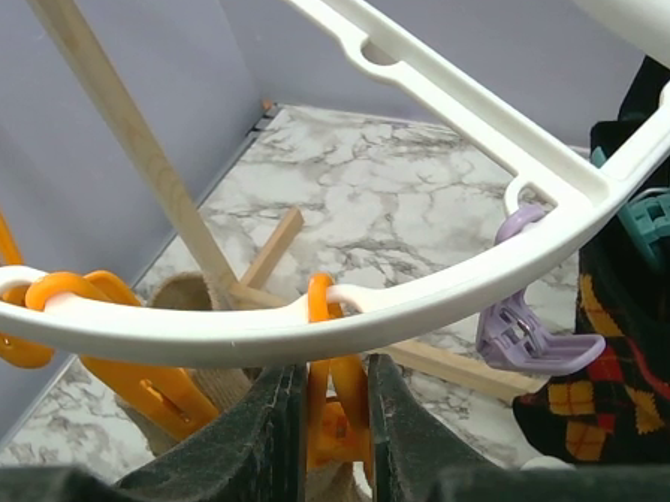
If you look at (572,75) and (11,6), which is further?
(572,75)

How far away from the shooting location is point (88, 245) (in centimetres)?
71.3

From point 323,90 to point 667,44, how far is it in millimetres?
710

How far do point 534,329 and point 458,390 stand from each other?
0.388 m

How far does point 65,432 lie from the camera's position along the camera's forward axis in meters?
0.611

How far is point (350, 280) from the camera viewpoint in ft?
2.127

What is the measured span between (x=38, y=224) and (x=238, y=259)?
0.719ft

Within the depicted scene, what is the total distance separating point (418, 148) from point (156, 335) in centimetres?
67.9

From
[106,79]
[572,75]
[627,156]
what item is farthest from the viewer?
[572,75]

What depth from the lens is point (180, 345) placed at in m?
0.112

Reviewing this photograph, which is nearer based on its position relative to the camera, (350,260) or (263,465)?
(263,465)

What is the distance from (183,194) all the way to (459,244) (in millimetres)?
298

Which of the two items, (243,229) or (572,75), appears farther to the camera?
(243,229)

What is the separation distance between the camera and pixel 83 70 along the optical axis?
418 mm

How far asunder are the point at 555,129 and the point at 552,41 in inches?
4.58

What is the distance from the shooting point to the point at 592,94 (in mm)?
649

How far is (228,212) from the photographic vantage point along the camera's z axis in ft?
2.511

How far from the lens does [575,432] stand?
0.373 m

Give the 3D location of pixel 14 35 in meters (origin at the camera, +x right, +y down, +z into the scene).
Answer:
(-0.308, -0.207, 0.589)

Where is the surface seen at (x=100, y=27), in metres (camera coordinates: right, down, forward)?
(-0.255, -0.243, 0.665)

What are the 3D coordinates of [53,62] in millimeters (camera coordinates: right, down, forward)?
(-290, -194, 628)

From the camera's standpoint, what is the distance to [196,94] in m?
0.808

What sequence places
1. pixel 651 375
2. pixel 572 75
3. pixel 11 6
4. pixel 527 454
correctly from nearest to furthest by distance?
pixel 651 375
pixel 527 454
pixel 11 6
pixel 572 75
